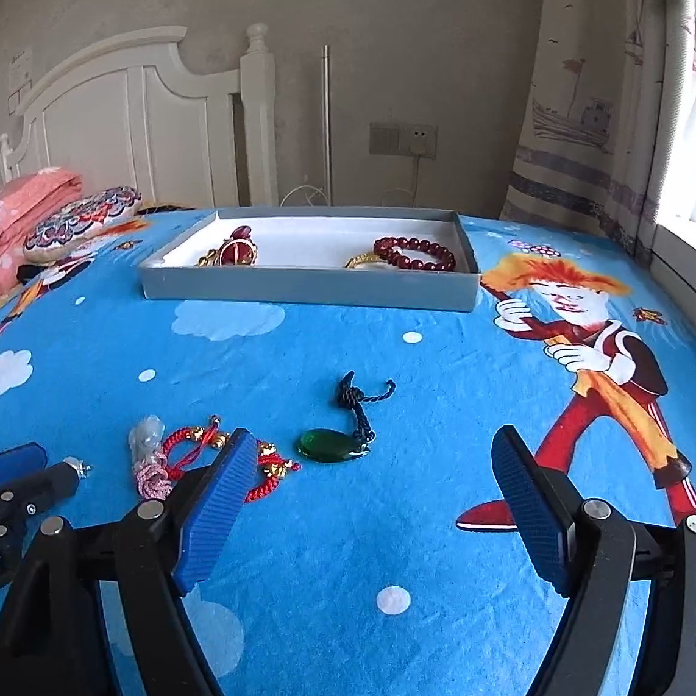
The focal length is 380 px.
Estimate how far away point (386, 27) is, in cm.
70.6
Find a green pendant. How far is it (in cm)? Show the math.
Pixel: (328, 446)
Edge pixels: (297, 442), (369, 451)
Apparent span = √((369 − 297)² + (451 − 442)²) = 73 px
Real span ≈ 3.5 cm
Distance from the camera = focal length × real span / apparent span = 380 × 3.5 / 73 = 18.2 cm
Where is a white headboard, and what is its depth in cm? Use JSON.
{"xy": [121, 113], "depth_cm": 84.5}
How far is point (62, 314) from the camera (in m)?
0.283
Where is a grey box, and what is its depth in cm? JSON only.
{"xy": [165, 281], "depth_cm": 28.5}
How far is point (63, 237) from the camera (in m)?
0.633
